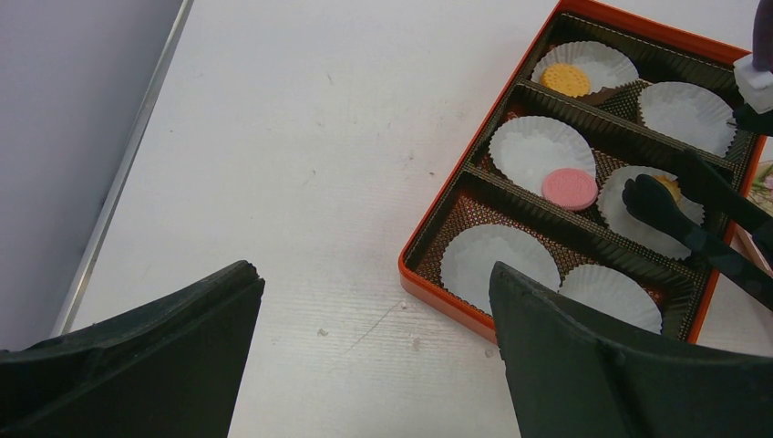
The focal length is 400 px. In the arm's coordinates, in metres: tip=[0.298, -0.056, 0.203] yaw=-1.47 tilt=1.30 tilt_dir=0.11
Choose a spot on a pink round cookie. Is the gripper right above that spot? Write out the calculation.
Pink round cookie: at (570, 189)
Where the gripper would land: (391, 338)
Error right in the picture ~ 0.157 m
Error up in the picture ~ 0.123 m
Picture right, in the arm's axes = (cos(yaw), sin(yaw)) = (cos(-1.47), sin(-1.47)) = (0.101, -0.995)
Picture up, in the arm's axes = (-sin(yaw), cos(yaw)) = (0.995, 0.101)
Move = error right * picture right + error up * picture up = 0.157 * (0.101, -0.995) + 0.123 * (0.995, 0.101) = (0.138, -0.144) m
Goal = tip + move = (0.298, -0.056) + (0.138, -0.144) = (0.436, -0.200) m
Distance to move = sqrt(0.138**2 + (-0.144)**2) = 0.199 m
Lined up (within 0.02 m)? 0.199 >= 0.02, so no
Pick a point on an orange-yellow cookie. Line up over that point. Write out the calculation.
Orange-yellow cookie: at (564, 78)
Where the gripper would land: (391, 338)
Error right in the picture ~ 0.174 m
Error up in the picture ~ 0.245 m
Picture right, in the arm's axes = (cos(yaw), sin(yaw)) = (cos(-1.47), sin(-1.47)) = (0.101, -0.995)
Picture up, in the arm's axes = (-sin(yaw), cos(yaw)) = (0.995, 0.101)
Move = error right * picture right + error up * picture up = 0.174 * (0.101, -0.995) + 0.245 * (0.995, 0.101) = (0.261, -0.148) m
Goal = tip + move = (0.298, -0.056) + (0.261, -0.148) = (0.559, -0.204) m
Distance to move = sqrt(0.261**2 + (-0.148)**2) = 0.300 m
Lined up before the move (within 0.02 m)? 0.300 >= 0.02, so no
